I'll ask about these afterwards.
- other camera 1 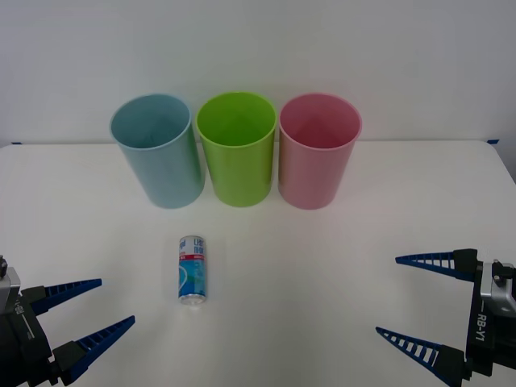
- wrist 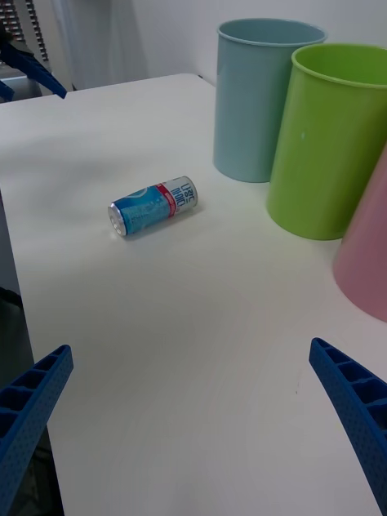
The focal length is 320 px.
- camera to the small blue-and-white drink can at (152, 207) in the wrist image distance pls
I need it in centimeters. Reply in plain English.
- The camera is 46.5 cm from the small blue-and-white drink can at (152, 207) in the wrist image.
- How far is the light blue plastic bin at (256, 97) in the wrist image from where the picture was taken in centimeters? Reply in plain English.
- Looks like 47.5 cm.
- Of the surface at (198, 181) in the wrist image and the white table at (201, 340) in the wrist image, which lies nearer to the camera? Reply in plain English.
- Looks like the white table at (201, 340) in the wrist image.
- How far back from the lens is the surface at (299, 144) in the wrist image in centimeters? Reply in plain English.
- About 40.9 cm from the camera.
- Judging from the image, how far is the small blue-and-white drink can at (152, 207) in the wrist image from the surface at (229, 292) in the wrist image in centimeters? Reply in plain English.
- 16.5 cm or so.
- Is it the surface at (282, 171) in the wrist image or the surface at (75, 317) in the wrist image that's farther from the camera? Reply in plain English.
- The surface at (282, 171) in the wrist image lies farther out.
